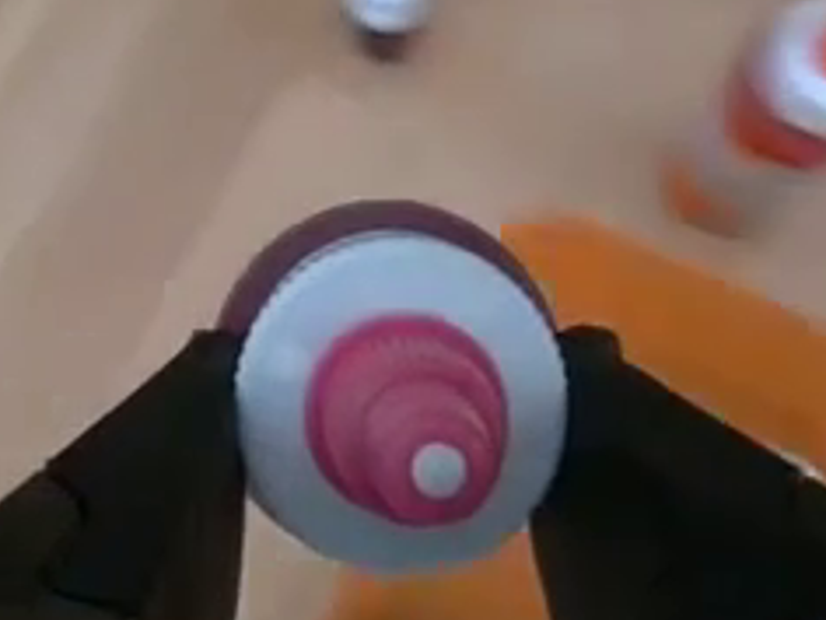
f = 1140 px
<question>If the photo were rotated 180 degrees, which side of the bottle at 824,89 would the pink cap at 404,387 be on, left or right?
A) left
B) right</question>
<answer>B</answer>
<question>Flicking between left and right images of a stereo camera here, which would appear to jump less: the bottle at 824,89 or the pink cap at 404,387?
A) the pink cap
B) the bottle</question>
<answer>B</answer>
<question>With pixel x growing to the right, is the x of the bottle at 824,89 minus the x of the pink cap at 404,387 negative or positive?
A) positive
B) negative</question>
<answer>A</answer>
